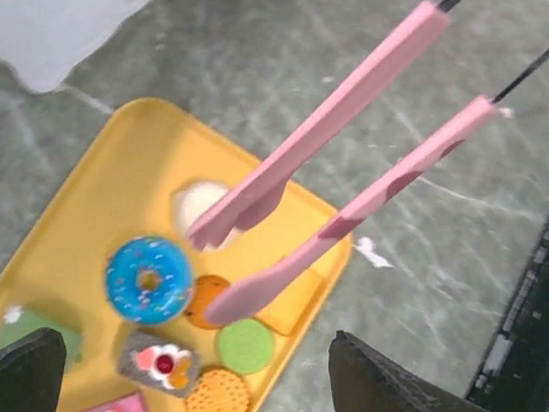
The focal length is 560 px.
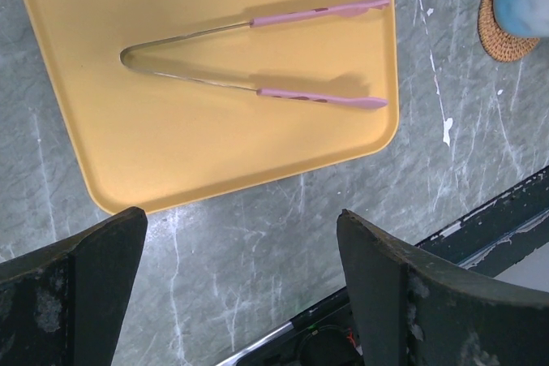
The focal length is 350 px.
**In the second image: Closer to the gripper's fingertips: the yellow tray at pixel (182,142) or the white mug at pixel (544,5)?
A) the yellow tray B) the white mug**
A)

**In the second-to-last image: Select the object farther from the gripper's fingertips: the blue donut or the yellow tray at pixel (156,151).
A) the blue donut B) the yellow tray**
B)

